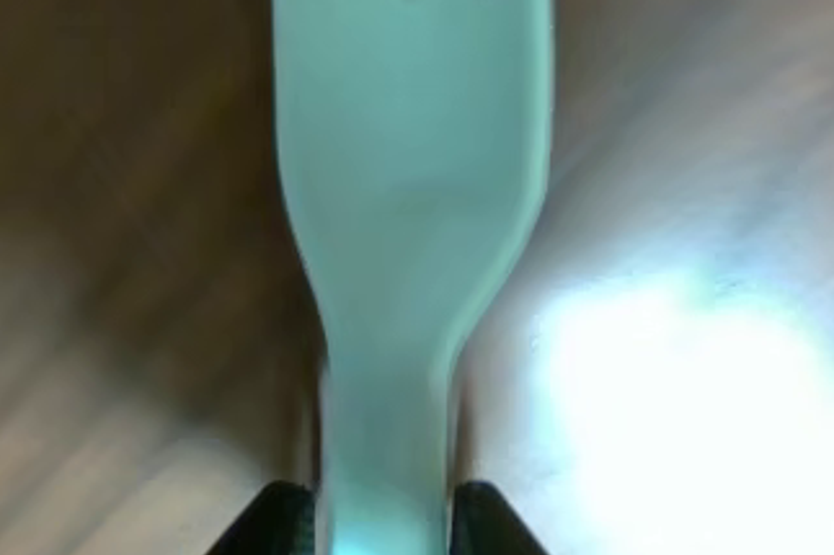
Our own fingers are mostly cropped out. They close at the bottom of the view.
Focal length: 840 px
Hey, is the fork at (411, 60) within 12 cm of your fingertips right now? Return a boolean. true
